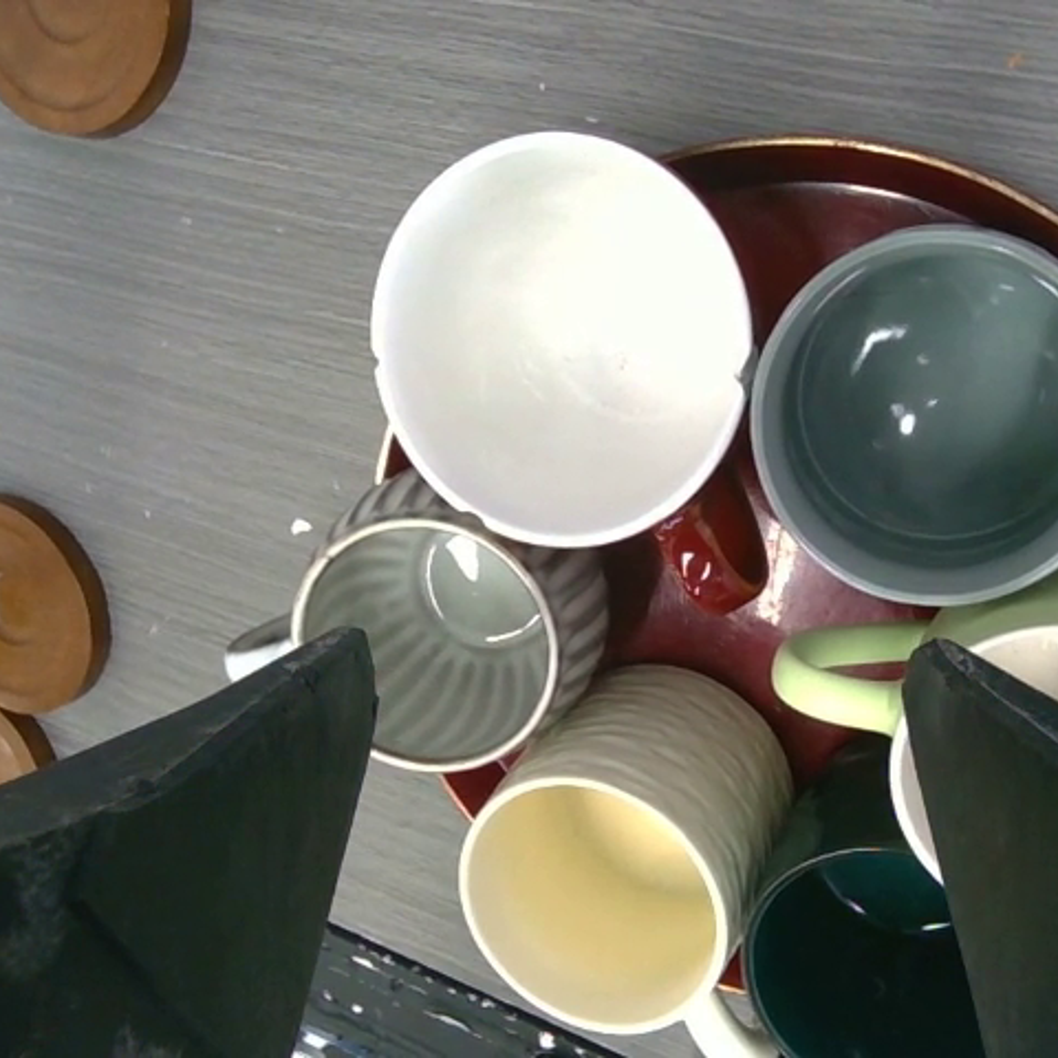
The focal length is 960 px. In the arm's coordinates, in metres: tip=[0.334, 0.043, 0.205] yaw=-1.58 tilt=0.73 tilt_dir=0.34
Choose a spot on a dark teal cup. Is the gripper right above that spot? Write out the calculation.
Dark teal cup: at (858, 990)
Going straight down, the gripper lands at: (810, 488)
Error right in the image ≈ 0.027 m
Error up in the image ≈ -0.163 m
Image right, in the arm's axes = (cos(yaw), sin(yaw)) = (cos(-1.58), sin(-1.58)) = (-0.009, -1.000)
Image up, in the arm's axes = (-sin(yaw), cos(yaw)) = (1.000, -0.009)
Move = error right × image right + error up × image up = 0.027 × (-0.009, -1.000) + (-0.163) × (1.000, -0.009) = (-0.163, -0.026) m
New position = tip + move = (0.334, 0.043) + (-0.163, -0.026) = (0.171, 0.017) m
Distance to move = √((-0.163)² + (-0.026)²) = 0.165 m
Lined up (within 0.02 m)? 0.165 ≥ 0.02, so no
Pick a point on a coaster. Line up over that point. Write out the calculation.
Coaster: at (16, 605)
Going straight down, the gripper lands at: (810, 488)
Error right in the image ≈ -0.382 m
Error up in the image ≈ -0.074 m
Image right, in the arm's axes = (cos(yaw), sin(yaw)) = (cos(-1.58), sin(-1.58)) = (-0.009, -1.000)
Image up, in the arm's axes = (-sin(yaw), cos(yaw)) = (1.000, -0.009)
Move = error right × image right + error up × image up = -0.382 × (-0.009, -1.000) + (-0.074) × (1.000, -0.009) = (-0.071, 0.383) m
New position = tip + move = (0.334, 0.043) + (-0.071, 0.383) = (0.263, 0.426) m
Distance to move = √((-0.071)² + 0.383²) = 0.390 m
Lined up already (within 0.02 m)? 0.390 ≥ 0.02, so no
